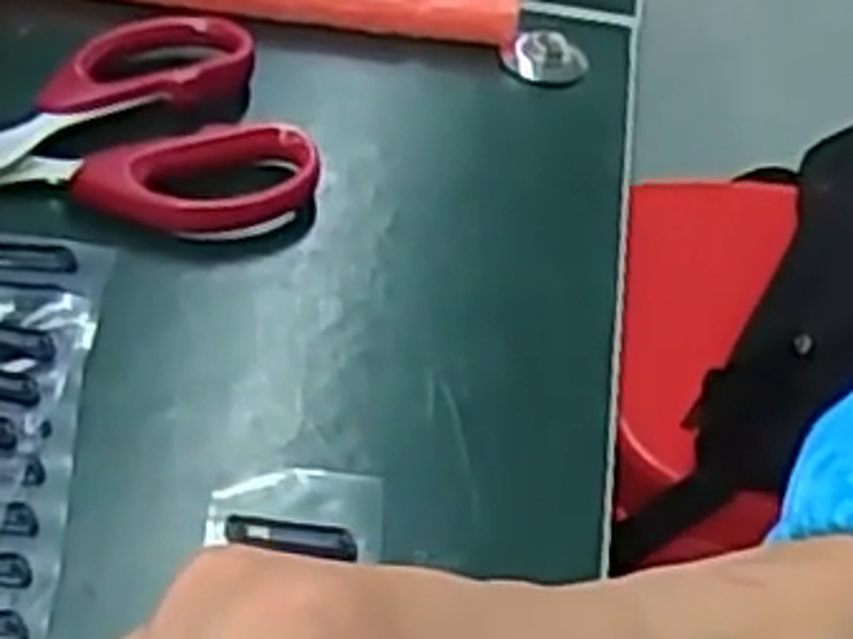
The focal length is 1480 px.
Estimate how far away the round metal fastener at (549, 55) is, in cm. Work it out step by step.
Opposite edges: (500, 58), (587, 58)
Actual span: about 2.5 cm
Apparent span = 587 - 500 = 87 px
Depth = focal length * actual span / apparent span = 1480 * 2.5 / 87 = 42.5 cm
